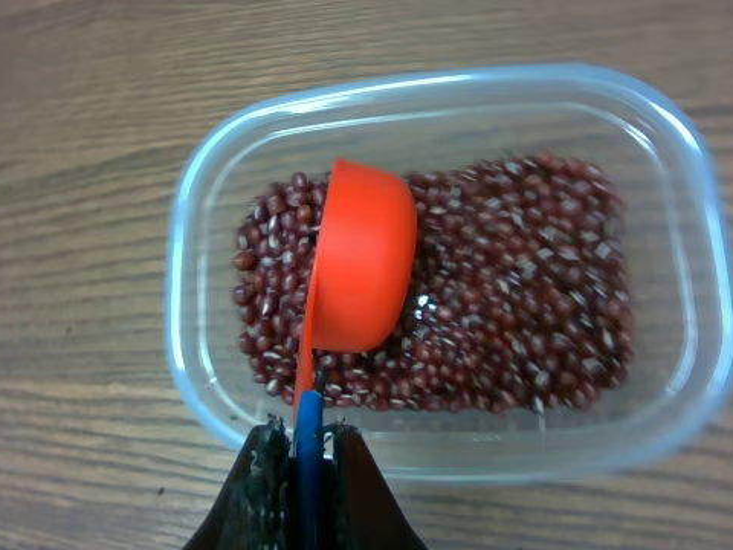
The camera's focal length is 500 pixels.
Let me know the depth of the surface at (382, 364).
Answer:
183 millimetres
Estimate how far the surface at (145, 486) lies from the surface at (277, 303) in the physical scene.
Answer:
114 millimetres
Tell me if the surface at (396, 372) is nearer to the camera than 430 millimetres. Reply YES or NO.
Answer:
YES
Which sits closer to the camera, the surface at (277, 303) or the surface at (145, 486), in this frame?
Answer:
the surface at (277, 303)
How far back from the lens is the surface at (226, 49)?
Answer:
254 millimetres
The surface at (144, 229) is how far from the camera?
Answer:
238 millimetres
